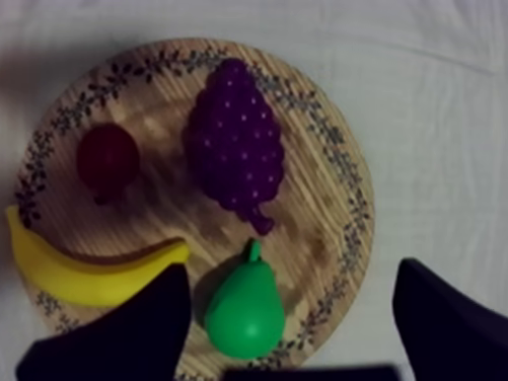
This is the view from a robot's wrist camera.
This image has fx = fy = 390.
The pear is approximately 2.4 inches in width.
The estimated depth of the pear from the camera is 11.5 inches.
